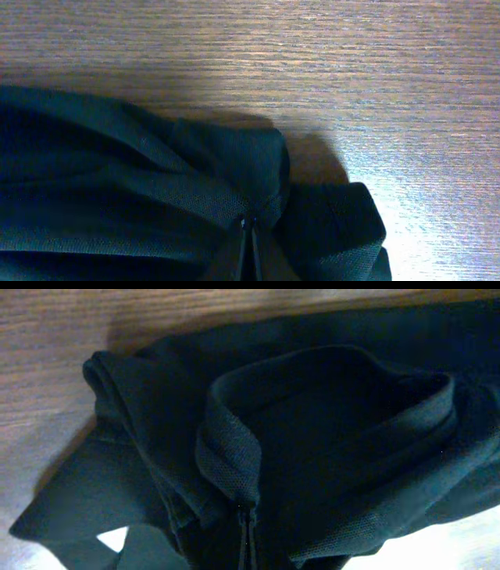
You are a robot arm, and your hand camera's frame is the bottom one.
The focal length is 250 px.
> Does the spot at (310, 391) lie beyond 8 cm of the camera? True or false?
true
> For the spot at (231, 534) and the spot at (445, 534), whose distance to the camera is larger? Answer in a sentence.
The spot at (445, 534) is the more distant one.
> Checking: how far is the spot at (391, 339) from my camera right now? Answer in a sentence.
The camera is 15.9 cm from the spot at (391, 339).
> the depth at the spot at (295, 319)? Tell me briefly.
Close to 14.0 cm.
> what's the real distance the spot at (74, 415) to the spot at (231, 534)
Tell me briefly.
Straight line: 11.9 cm.
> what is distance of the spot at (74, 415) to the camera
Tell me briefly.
Maybe 13.8 cm.
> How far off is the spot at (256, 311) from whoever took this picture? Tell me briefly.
13.6 cm from the camera.
